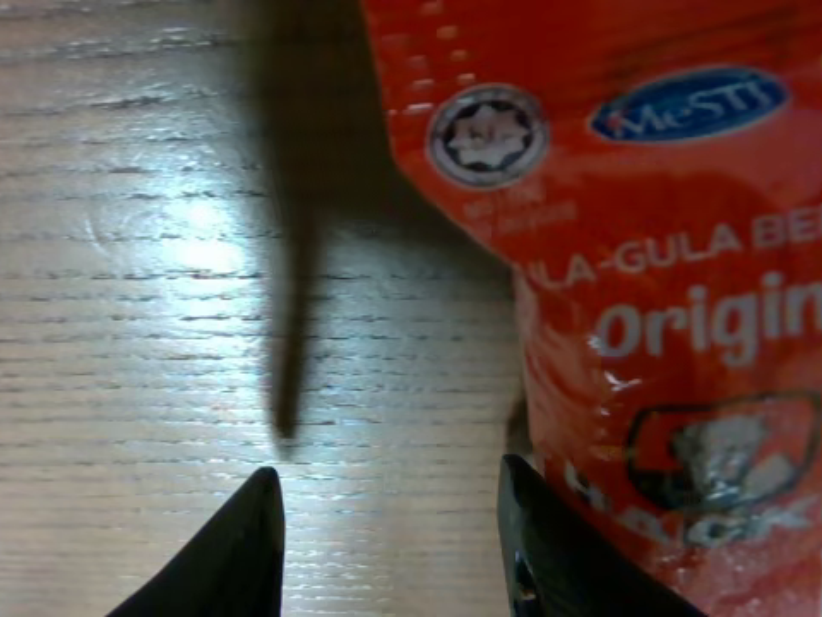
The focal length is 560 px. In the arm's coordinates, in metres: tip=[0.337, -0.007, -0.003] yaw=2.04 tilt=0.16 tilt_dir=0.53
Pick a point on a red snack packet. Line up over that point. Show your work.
Red snack packet: pixel (690, 257)
Spot straight below the gripper: (375, 464)
Offset right in the image ~ 0.035 m
Offset up in the image ~ 0.053 m
Image right, in the arm's axes = (cos(yaw), sin(yaw)) = (cos(2.04), sin(2.04)) = (-0.452, 0.892)
Image up, in the arm's axes = (-sin(yaw), cos(yaw)) = (-0.892, -0.452)
Move = offset right * image right + offset up * image up = 0.035 * (-0.452, 0.892) + 0.053 * (-0.892, -0.452) = (-0.063, 0.007) m
New position = tip + move = (0.337, -0.007) + (-0.063, 0.007) = (0.274, 0.000) m
Length of the move = sqrt((-0.063)**2 + 0.007**2) = 0.063 m
Lined up to begin with (within 0.02 m)? 0.063 >= 0.02, so no
